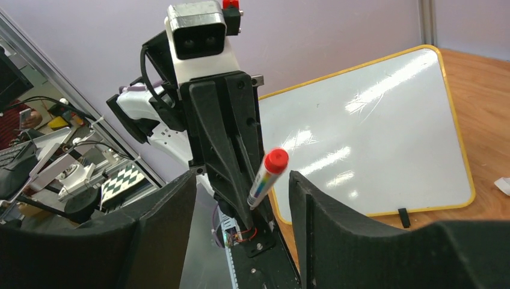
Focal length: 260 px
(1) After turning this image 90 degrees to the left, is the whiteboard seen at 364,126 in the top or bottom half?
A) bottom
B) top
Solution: B) top
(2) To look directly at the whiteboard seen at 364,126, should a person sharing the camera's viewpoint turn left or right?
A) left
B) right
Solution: B) right
